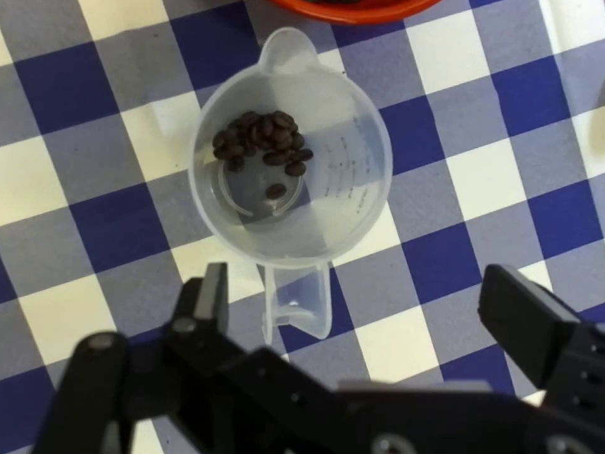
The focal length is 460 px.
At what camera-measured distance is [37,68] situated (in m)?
0.244

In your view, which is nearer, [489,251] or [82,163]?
[82,163]

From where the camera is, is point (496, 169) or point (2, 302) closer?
point (2, 302)

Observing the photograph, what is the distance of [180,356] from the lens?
0.105 m

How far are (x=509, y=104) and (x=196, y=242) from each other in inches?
8.36

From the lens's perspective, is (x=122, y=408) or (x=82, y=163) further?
(x=82, y=163)

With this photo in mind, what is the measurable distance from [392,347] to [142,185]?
0.594 ft

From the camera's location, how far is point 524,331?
0.138 metres

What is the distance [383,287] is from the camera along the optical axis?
29.0 centimetres

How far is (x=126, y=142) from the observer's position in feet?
0.838

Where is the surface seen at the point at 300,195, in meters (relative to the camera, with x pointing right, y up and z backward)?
(-0.002, 0.019, -0.279)

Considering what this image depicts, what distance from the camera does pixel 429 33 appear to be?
0.289m

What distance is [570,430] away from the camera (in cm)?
7.9

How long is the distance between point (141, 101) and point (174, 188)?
5.2 cm

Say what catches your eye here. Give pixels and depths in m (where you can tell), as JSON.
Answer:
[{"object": "round red bowl", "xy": [365, 15]}, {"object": "translucent plastic measuring jug", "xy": [325, 160], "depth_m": 0.270}]

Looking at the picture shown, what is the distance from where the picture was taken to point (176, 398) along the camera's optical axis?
0.375 ft

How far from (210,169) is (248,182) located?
0.024 metres

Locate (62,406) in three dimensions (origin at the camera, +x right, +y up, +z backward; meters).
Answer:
(-0.047, -0.035, -0.087)
